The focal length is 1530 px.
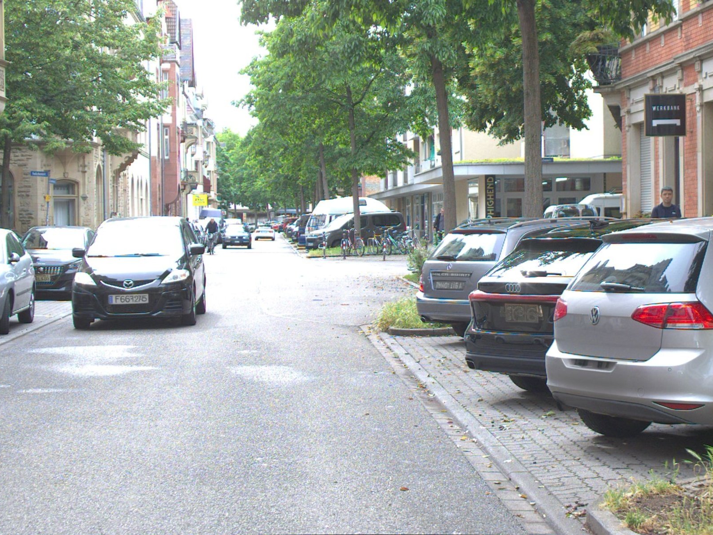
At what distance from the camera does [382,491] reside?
28.7ft

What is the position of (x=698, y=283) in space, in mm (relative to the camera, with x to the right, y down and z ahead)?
(1977, 92, 8821)

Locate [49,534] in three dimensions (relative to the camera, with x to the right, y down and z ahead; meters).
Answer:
(-1.53, 1.32, 7.61)

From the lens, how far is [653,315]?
903 centimetres

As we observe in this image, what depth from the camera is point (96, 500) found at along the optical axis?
27.9ft

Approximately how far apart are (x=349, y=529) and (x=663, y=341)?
240 centimetres

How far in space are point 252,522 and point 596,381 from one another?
2.59 meters

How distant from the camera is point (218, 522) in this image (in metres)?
7.84

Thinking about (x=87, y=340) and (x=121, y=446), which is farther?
(x=87, y=340)

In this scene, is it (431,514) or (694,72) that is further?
(694,72)

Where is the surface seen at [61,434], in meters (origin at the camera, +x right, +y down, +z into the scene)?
(-2.14, 1.21, 11.10)

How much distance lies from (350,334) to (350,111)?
45587 millimetres

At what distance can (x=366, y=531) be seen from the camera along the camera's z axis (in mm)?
7664

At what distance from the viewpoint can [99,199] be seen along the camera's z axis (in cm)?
6035

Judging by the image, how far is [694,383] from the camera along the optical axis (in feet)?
28.7

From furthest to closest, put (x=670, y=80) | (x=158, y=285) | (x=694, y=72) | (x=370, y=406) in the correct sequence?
(x=670, y=80), (x=694, y=72), (x=158, y=285), (x=370, y=406)

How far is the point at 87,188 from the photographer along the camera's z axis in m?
60.3

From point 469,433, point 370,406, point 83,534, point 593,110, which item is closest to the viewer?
point 83,534

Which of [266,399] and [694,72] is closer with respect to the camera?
[266,399]

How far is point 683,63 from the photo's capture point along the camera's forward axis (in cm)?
3011

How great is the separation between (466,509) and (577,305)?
1921 millimetres

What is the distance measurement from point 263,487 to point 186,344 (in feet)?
33.1

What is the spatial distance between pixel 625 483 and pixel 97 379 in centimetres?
751
